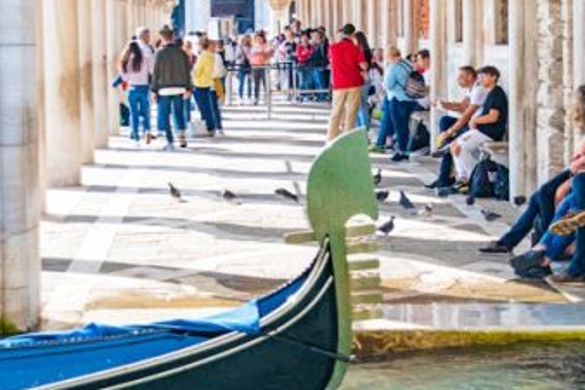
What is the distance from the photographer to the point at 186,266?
10.1 meters

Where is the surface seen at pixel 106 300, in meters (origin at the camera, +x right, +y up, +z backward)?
(-1.00, -0.57, -8.87)

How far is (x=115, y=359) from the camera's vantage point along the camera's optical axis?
595 cm

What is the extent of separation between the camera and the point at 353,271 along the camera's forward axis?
6.35 metres

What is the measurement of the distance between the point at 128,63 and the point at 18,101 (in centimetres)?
1102

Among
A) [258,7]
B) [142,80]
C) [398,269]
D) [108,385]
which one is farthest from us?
[258,7]

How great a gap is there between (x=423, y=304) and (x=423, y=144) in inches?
393

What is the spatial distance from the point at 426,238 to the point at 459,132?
3.01 m

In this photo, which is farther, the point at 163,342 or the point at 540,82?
the point at 540,82

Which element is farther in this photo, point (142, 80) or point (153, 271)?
point (142, 80)

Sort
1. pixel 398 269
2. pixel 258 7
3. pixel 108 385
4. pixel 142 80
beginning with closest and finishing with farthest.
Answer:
pixel 108 385
pixel 398 269
pixel 142 80
pixel 258 7

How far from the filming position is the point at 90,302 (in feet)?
29.0

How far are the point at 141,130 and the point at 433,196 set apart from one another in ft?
30.0

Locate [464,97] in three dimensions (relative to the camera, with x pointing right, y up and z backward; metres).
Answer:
(1.70, 0.95, -15.93)

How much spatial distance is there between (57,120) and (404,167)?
3835 mm

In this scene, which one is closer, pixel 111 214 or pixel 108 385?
pixel 108 385

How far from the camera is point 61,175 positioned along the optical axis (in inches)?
597

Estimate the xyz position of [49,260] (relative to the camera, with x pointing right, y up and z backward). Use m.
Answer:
(-1.56, -0.42, -10.55)

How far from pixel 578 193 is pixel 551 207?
2.01 ft

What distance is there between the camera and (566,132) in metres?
12.9

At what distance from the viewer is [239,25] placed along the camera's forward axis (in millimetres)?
59491

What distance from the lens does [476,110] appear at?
13829 millimetres

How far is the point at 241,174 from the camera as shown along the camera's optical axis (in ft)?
53.6
